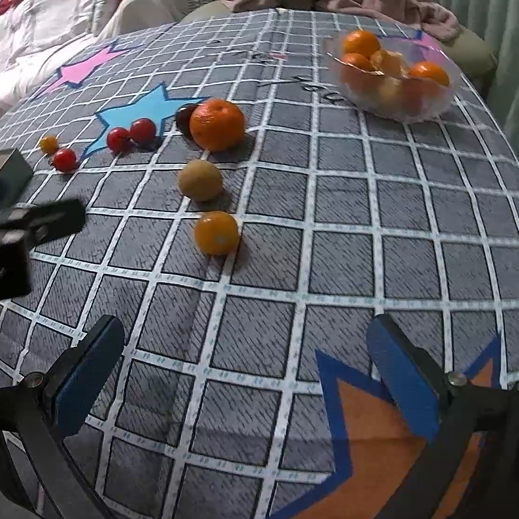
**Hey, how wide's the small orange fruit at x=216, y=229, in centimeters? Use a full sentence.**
The small orange fruit at x=216, y=229 has a width of 2.3 centimeters.

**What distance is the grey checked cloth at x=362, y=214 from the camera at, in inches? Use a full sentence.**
The estimated depth of the grey checked cloth at x=362, y=214 from the camera is 6.2 inches.

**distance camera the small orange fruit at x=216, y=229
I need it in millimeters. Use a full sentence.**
In this image, the depth of the small orange fruit at x=216, y=229 is roughly 142 millimeters.

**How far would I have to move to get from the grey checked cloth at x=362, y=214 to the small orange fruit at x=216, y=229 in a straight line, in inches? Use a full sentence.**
The distance of the grey checked cloth at x=362, y=214 from the small orange fruit at x=216, y=229 is about 3.3 inches.

